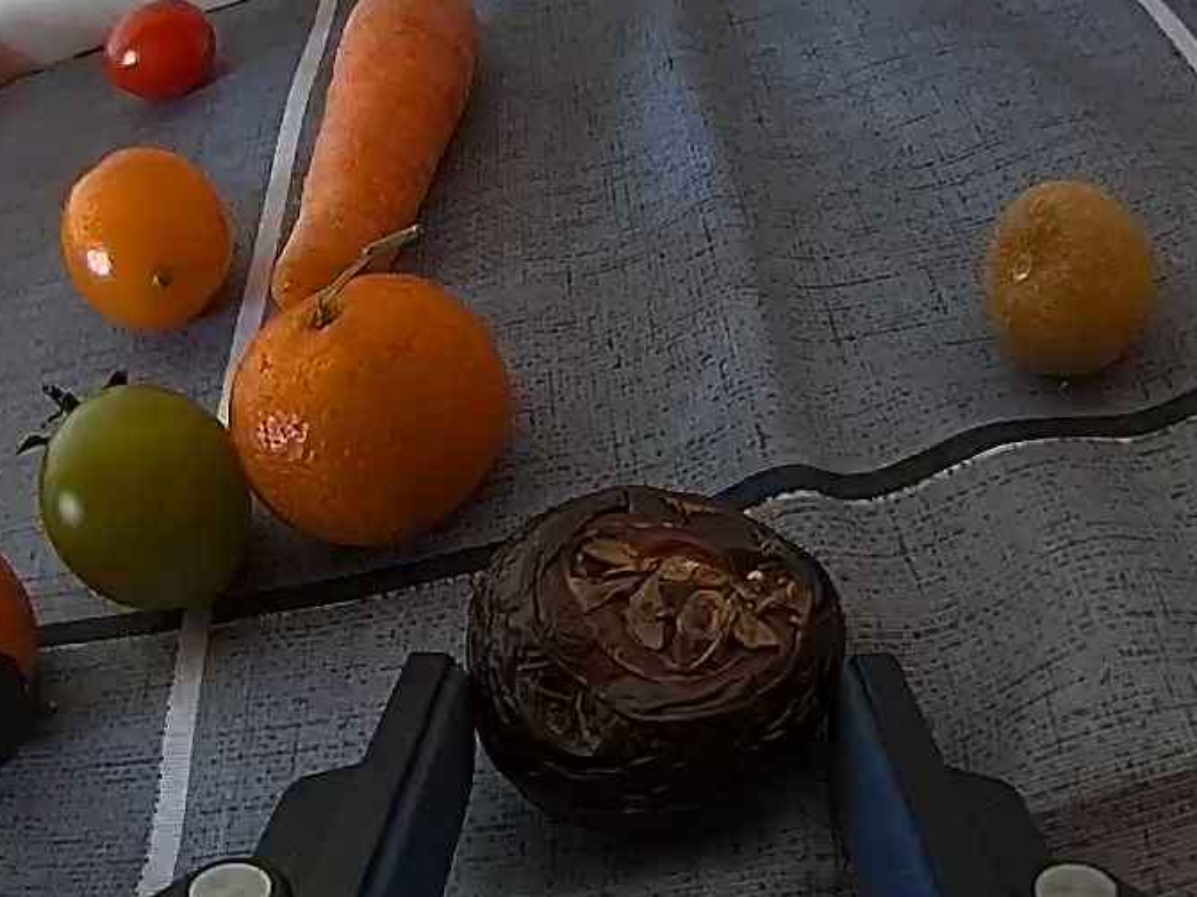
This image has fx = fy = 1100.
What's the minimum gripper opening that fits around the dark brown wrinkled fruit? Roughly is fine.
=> 4 cm
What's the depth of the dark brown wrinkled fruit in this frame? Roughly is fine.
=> 11 cm
